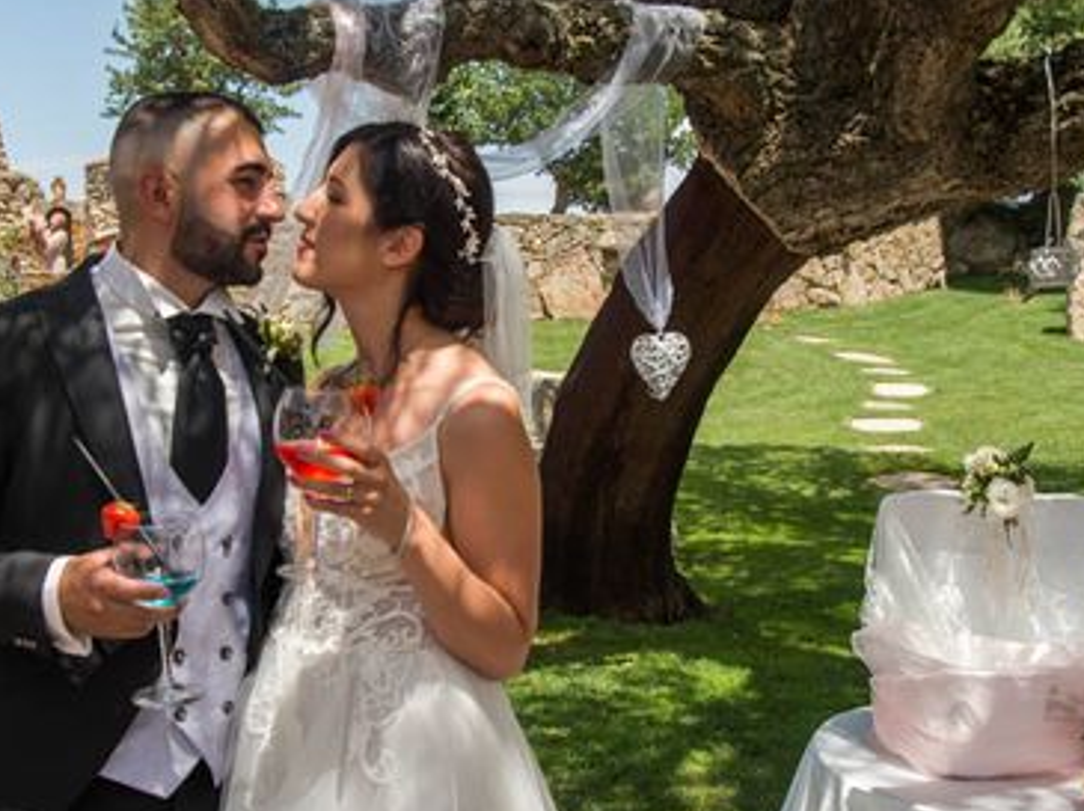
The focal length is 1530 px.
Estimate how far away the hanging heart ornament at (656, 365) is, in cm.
621.3
